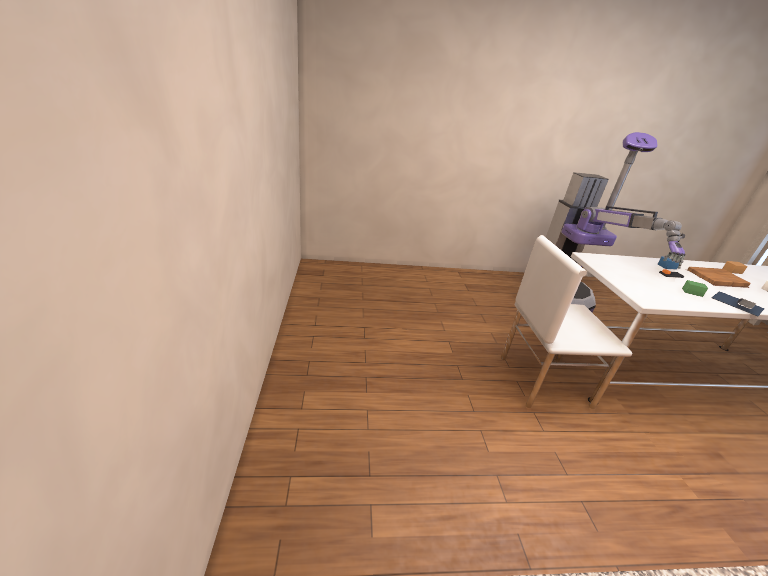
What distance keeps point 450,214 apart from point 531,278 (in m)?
1.523

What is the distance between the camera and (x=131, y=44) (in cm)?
70.4

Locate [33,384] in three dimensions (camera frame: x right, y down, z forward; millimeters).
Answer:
(-518, 143, 521)

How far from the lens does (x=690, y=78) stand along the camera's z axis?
117.52 inches

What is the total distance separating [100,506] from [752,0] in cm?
478.7

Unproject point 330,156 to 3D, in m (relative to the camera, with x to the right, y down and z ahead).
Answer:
(-0.470, -1.155, 3.097)

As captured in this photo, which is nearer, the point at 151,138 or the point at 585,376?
the point at 151,138

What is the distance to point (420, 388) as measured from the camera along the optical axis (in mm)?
2194

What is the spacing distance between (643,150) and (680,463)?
2.055m

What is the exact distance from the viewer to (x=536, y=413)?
6.946 ft

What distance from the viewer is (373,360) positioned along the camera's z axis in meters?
2.371

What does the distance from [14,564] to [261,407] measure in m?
1.472

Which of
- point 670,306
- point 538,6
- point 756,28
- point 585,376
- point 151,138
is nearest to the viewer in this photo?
point 151,138

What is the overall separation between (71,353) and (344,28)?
9.567 ft

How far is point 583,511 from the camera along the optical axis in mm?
1632

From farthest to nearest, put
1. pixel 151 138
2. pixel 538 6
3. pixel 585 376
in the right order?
1. pixel 538 6
2. pixel 585 376
3. pixel 151 138

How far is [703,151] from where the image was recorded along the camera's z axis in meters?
3.308

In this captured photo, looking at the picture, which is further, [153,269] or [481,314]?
[481,314]

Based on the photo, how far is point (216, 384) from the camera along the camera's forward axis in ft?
4.274

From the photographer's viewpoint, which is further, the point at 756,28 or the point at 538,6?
the point at 756,28

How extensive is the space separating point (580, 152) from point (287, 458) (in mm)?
3428

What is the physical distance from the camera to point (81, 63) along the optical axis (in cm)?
57.8

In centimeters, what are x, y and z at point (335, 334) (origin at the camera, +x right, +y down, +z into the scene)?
(-35.3, 33.9, 256.9)
